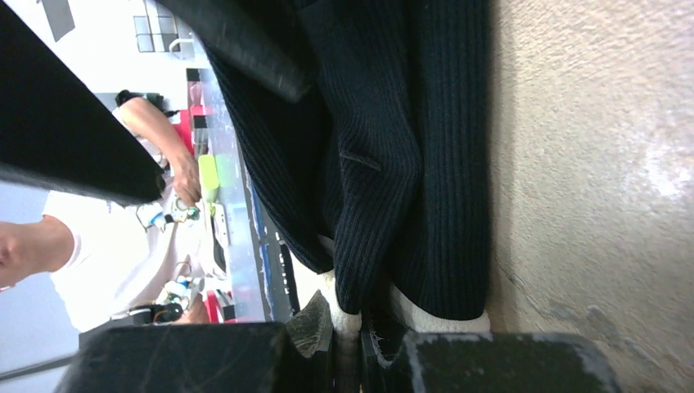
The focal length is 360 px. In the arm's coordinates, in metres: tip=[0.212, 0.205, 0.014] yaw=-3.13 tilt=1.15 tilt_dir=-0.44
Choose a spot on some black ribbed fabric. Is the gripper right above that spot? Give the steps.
Black ribbed fabric: at (369, 151)
Spot straight below the gripper: (370, 282)
Offset right in the picture: about 0.025 m
Offset up in the picture: about 0.062 m
Picture right, in the arm's axes = (cos(yaw), sin(yaw)) = (cos(-3.13), sin(-3.13)) = (-1.000, -0.012)
Picture up, in the arm's axes = (-sin(yaw), cos(yaw)) = (0.012, -1.000)
Move = offset right * picture right + offset up * picture up = 0.025 * (-1.000, -0.012) + 0.062 * (0.012, -1.000) = (-0.024, -0.062) m
New position = tip + move = (0.212, 0.205) + (-0.024, -0.062) = (0.188, 0.143) m
Distance to move = sqrt((-0.024)^2 + (-0.062)^2) = 0.066 m
Lined up (within 0.02 m)? 0.066 >= 0.02, so no
